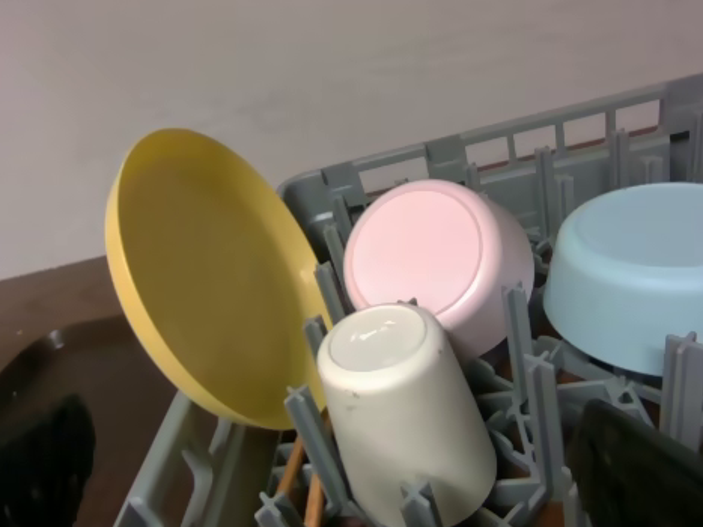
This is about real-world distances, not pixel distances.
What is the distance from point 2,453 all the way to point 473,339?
0.797ft

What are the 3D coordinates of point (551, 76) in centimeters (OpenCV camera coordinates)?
(21.8, -20.5, 54.0)

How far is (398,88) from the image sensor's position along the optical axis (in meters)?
0.558

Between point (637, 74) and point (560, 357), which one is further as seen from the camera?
point (637, 74)

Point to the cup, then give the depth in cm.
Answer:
[401,392], 19.2 cm

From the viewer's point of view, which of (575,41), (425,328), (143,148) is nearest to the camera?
(425,328)

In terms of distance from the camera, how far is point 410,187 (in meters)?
0.307

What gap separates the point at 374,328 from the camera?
218 millimetres

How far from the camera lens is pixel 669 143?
0.400m

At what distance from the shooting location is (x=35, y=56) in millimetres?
569

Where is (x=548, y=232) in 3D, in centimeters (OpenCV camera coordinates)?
(16.3, -2.6, 41.2)

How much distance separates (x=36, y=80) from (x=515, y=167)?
57.4 cm

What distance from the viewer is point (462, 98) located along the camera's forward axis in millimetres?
559

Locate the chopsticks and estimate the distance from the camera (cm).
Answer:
[291,472], 26.6 cm

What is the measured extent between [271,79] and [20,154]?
0.371 meters

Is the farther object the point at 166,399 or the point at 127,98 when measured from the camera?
the point at 127,98

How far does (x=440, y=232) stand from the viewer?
0.284 meters

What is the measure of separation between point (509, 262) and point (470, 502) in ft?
0.407

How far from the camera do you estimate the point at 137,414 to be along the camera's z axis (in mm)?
367
